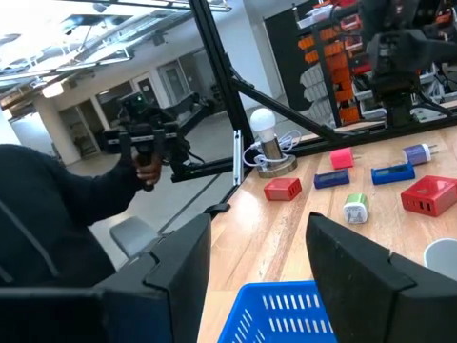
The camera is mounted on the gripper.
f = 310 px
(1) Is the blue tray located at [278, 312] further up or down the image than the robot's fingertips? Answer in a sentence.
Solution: In the image, the blue tray located at [278, 312] appears further down.
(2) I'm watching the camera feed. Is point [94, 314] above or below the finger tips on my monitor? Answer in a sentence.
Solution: Point [94, 314] appears below the finger tips in the image.
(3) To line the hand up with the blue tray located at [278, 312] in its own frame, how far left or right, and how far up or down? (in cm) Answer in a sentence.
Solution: Go 3.6 centimeters right and 16.7 centimeters down.
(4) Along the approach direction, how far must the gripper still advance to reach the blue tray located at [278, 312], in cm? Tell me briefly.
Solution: Estimated 12.8 centimeters.
